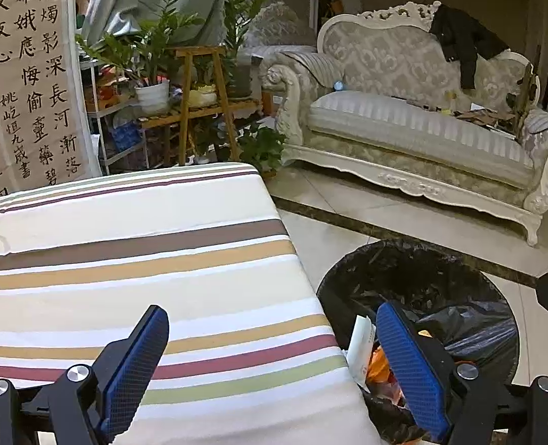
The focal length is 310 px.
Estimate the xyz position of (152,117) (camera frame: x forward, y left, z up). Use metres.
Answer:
(1.183, 0.507, 0.442)

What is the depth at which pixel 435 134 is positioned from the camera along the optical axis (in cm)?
132.1

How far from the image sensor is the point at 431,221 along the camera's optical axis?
4.810 feet

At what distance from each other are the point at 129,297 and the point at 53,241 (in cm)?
15.5

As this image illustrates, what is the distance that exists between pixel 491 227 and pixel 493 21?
418.9cm

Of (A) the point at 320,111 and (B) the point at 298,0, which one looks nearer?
(A) the point at 320,111

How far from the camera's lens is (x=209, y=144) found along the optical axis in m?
1.48

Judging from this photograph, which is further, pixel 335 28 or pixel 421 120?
pixel 335 28

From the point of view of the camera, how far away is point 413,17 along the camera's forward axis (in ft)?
5.52

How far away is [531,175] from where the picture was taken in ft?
3.76

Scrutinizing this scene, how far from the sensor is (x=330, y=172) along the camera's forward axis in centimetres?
186.3

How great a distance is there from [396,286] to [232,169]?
0.31 metres

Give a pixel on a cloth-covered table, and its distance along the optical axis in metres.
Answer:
(90,273), 0.268 metres

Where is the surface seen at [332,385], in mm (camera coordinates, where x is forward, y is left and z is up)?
(188, -40, -110)

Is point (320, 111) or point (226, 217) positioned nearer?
point (226, 217)

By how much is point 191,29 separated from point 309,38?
2946 mm

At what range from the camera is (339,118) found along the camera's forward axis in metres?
1.51

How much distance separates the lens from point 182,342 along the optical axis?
0.703 ft
